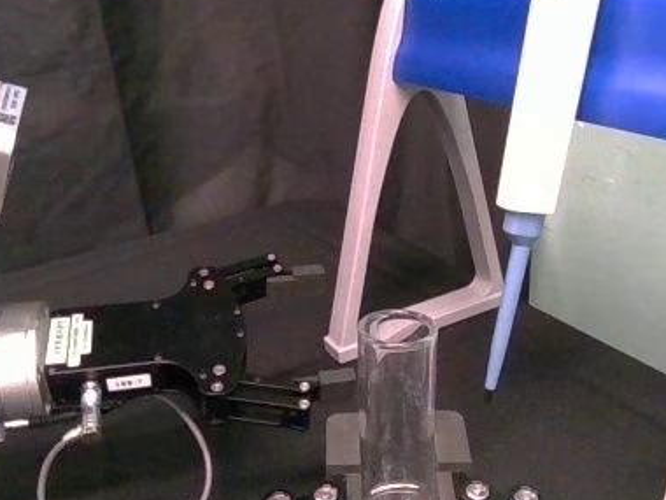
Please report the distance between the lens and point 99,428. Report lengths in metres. 0.324 m
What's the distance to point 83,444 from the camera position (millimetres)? 455 mm
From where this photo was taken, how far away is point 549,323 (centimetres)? 55.0 cm
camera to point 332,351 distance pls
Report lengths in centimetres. 53.5 cm
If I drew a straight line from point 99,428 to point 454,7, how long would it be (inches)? 11.9 in
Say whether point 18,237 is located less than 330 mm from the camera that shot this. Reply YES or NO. NO
